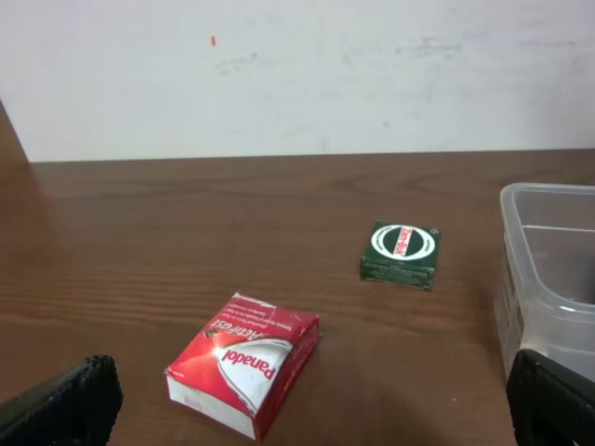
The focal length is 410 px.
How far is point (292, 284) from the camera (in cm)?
37.5
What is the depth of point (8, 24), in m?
0.57
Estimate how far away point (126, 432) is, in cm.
26.4
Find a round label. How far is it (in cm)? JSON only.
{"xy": [403, 241], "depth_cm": 36.9}
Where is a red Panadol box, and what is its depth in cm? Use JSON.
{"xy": [231, 374], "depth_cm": 25.2}
